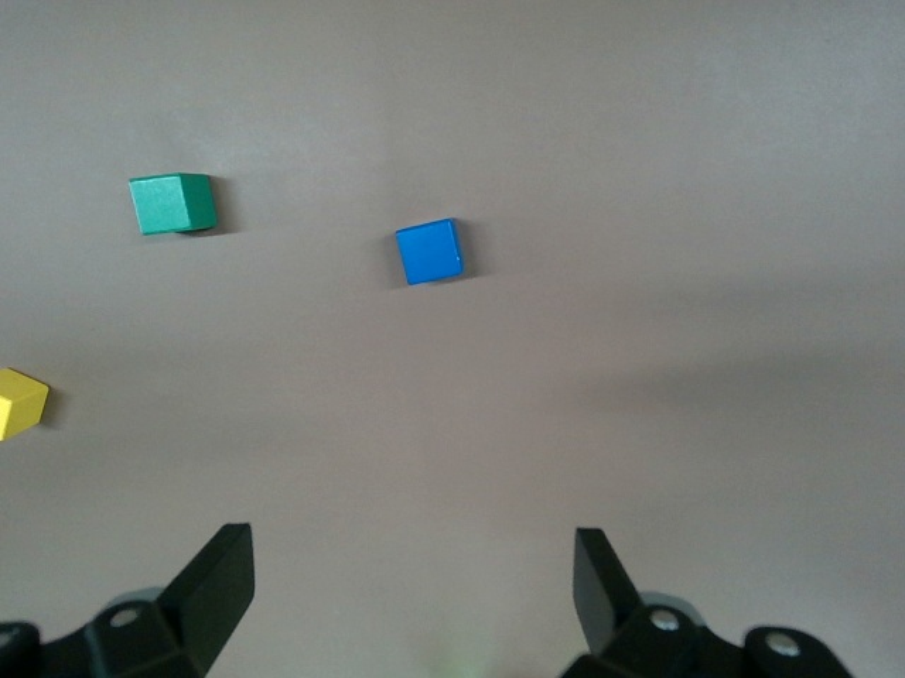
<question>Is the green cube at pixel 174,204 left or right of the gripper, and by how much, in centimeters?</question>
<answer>Estimate: 23.6 centimeters left.</answer>
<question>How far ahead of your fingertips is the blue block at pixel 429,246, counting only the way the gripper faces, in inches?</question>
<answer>Around 13.1 inches to go.</answer>
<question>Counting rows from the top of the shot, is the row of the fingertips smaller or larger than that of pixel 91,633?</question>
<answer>The row number is smaller for the fingertips.</answer>
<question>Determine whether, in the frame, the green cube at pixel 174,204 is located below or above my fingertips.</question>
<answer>In the frame, the green cube at pixel 174,204 is above the fingertips.</answer>
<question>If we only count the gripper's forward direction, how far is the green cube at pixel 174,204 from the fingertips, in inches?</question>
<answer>Close to 13.4 inches.</answer>
